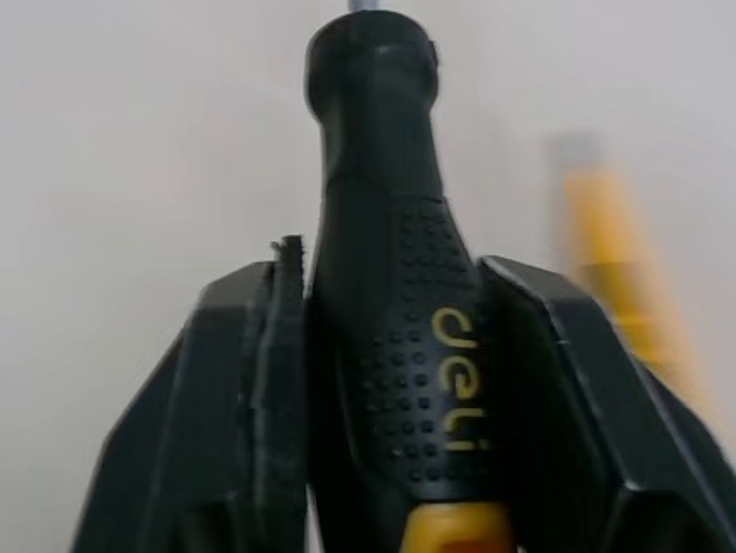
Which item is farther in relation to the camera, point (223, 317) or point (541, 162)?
point (541, 162)

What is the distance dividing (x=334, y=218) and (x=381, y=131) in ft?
0.05

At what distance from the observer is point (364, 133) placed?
0.09 meters

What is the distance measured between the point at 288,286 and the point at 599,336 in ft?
0.11

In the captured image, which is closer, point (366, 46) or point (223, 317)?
point (223, 317)

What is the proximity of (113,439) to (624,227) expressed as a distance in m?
0.15

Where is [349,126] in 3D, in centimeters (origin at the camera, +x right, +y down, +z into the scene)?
(-0.3, -2.2, 9.6)

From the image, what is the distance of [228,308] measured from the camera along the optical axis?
69mm

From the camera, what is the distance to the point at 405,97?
0.10m

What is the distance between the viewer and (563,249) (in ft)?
0.56

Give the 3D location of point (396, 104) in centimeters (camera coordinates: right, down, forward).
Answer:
(0.4, -2.5, 9.7)

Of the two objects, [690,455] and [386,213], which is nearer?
[690,455]

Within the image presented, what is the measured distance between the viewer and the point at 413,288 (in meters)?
0.08

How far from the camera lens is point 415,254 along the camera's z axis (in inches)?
3.20

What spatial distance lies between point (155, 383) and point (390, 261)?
31 millimetres

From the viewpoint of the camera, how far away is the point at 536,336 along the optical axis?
6.9cm

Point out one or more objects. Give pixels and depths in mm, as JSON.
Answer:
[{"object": "black screwdriver", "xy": [390, 341], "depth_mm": 74}]

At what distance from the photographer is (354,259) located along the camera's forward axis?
0.08 meters
